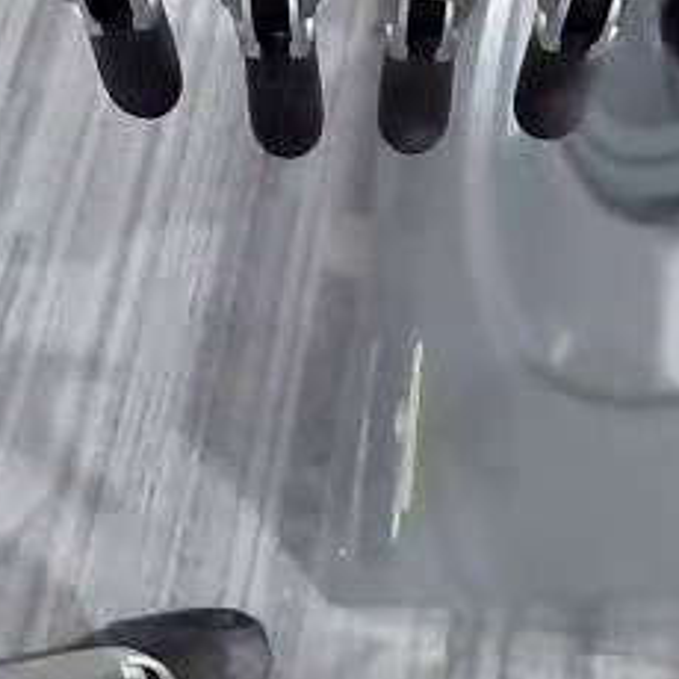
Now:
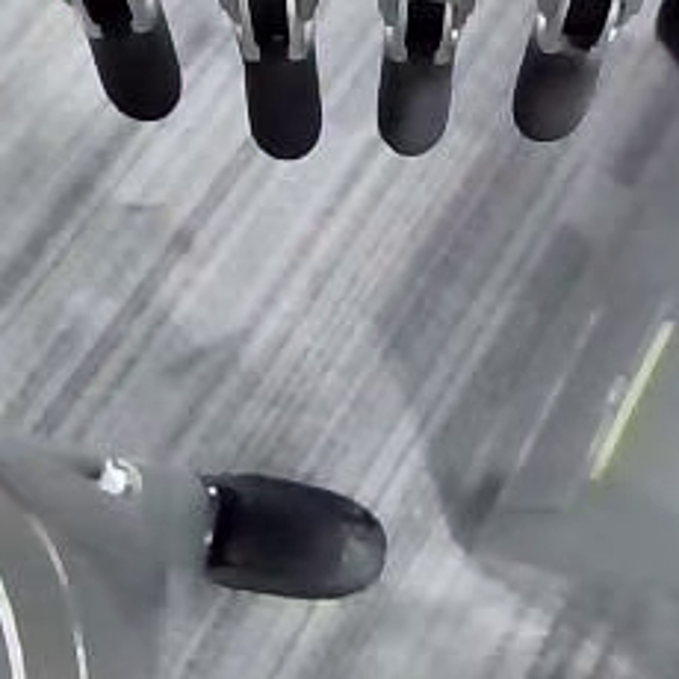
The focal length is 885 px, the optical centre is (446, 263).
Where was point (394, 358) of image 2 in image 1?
[212, 458]
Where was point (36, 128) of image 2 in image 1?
out of view
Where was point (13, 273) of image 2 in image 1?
out of view
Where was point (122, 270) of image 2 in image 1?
out of view
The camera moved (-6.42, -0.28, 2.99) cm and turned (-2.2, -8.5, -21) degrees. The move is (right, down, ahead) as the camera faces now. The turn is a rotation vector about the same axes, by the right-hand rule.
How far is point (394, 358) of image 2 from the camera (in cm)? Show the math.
Same point in image 1: (212, 458)
Lens distortion: small
Corrected for the turn = (212, 458) rotated by (2.2, 8.5, 21) degrees = (301, 348)
Shift in x = 301 - 394 = -93 px
Pixels from centre = 301 - 446 = -145 px
Depth = (focal length * move right - pixels from centre * move ahead) / shift = (885 * (-6.42) - (-145) * 2.99) / (-93) = (-5681.7 - (-433.55)) / (-93) = -5248.15 / (-93) = 56.4 cm
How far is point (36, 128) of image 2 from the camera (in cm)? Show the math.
Same point in image 1: out of view, so can't triangulate
Estimated depth: about 55.8 cm
